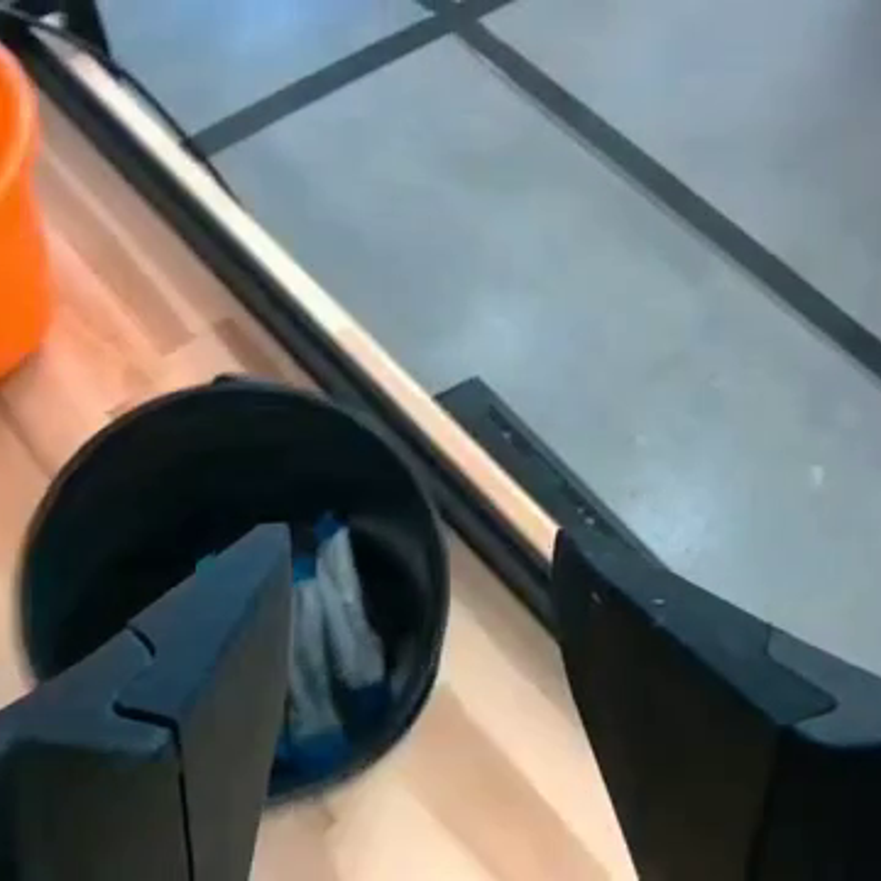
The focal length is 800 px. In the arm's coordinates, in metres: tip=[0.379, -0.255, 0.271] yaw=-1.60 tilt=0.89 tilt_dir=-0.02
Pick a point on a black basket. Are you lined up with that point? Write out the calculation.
Black basket: at (128, 527)
Where the gripper would land if lowered straight down: (394, 792)
Error right in the picture ≈ -0.110 m
Error up in the picture ≈ 0.092 m
Picture right, in the arm's axes = (cos(yaw), sin(yaw)) = (cos(-1.60), sin(-1.60)) = (-0.029, -1.000)
Picture up, in the arm's axes = (-sin(yaw), cos(yaw)) = (1.000, -0.029)
Move = error right * picture right + error up * picture up = -0.110 * (-0.029, -1.000) + 0.092 * (1.000, -0.029) = (0.095, 0.107) m
Target = tip + move = (0.379, -0.255) + (0.095, 0.107) = (0.474, -0.148) m
Length of the move = sqrt(0.095^2 + 0.107^2) = 0.143 m
Lined up (within 0.02 m)? 0.143 >= 0.02, so no
